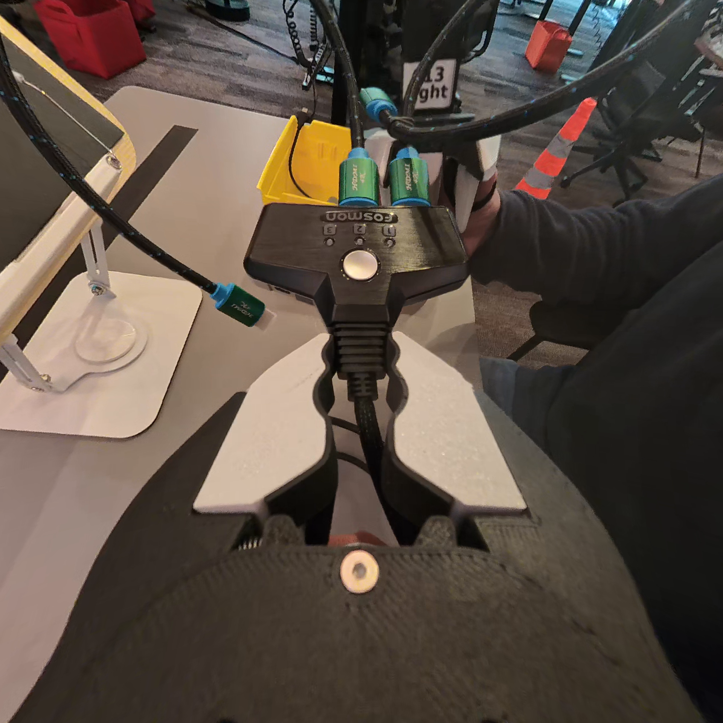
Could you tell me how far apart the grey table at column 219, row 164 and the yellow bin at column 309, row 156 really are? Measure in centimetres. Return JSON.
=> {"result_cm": 18.0}
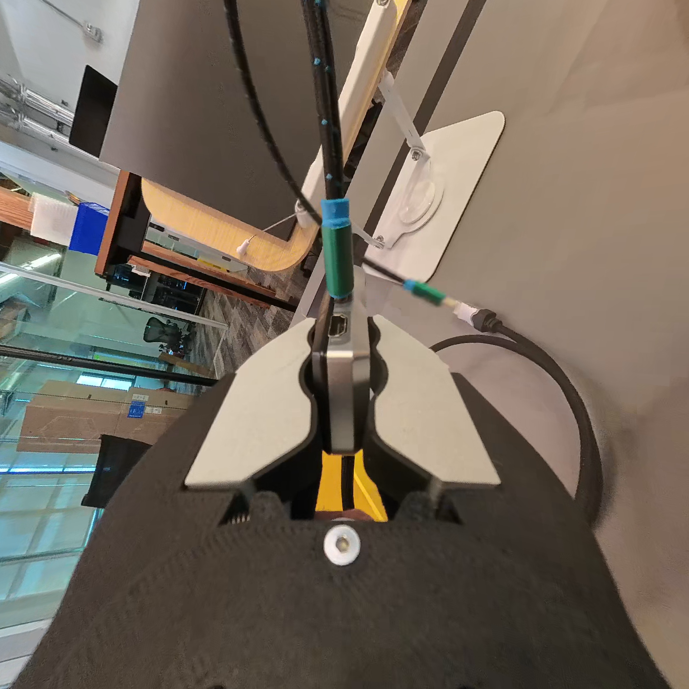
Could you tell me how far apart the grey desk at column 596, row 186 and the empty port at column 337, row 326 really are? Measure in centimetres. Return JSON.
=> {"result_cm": 29.2}
